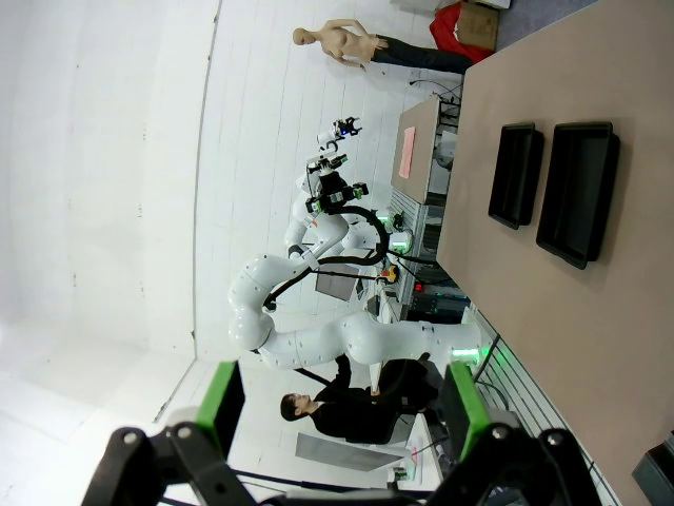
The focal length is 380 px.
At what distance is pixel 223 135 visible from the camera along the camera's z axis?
10.867ft

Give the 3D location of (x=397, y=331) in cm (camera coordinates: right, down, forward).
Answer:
(16.6, 18.8, 101.6)

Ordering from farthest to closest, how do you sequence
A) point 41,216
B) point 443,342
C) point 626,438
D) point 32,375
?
point 41,216 > point 32,375 > point 443,342 > point 626,438

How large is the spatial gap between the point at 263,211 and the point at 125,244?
152.5 cm

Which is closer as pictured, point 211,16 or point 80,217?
point 211,16

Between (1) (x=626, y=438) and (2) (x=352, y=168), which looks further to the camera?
(2) (x=352, y=168)

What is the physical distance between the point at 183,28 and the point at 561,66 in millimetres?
3652

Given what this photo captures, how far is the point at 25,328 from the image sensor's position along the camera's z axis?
10.838ft

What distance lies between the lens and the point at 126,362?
3441 mm

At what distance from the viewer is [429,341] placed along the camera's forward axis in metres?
1.022

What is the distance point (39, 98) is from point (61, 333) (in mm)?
2695

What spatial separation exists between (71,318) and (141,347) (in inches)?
39.65

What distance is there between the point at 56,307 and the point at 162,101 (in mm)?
2726

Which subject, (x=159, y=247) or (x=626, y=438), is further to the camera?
(x=159, y=247)

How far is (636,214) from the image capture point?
1.108 ft

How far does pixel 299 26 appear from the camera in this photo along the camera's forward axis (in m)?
3.078

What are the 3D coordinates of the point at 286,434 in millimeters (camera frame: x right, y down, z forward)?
(-424, 1444, 2926)

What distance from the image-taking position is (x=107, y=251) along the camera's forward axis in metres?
3.491

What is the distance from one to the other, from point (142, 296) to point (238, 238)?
127.6 cm

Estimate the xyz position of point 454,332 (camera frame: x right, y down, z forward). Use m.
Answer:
(0.341, 0.202, 1.047)

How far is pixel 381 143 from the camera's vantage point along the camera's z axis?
3.469 metres

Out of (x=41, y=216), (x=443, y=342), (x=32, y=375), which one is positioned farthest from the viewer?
(x=41, y=216)

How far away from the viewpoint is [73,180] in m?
3.238
